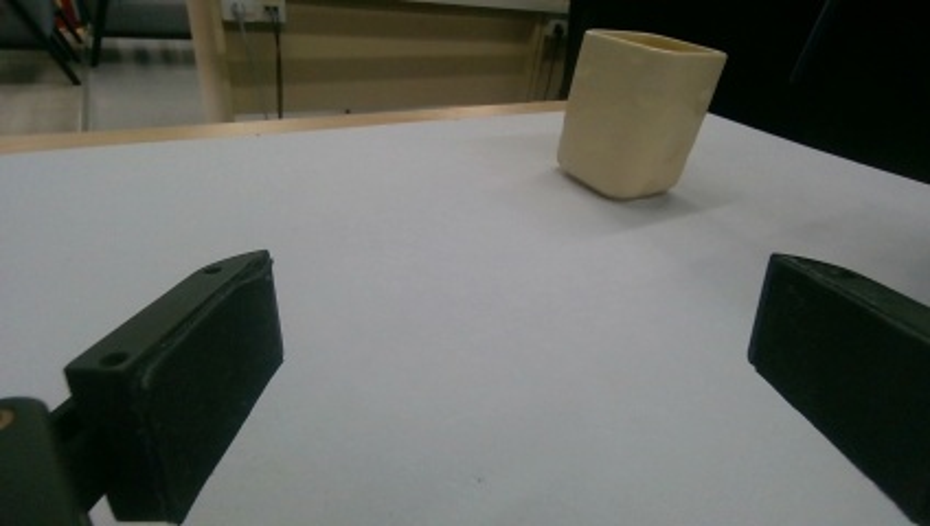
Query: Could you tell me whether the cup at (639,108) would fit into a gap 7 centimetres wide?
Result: Nope
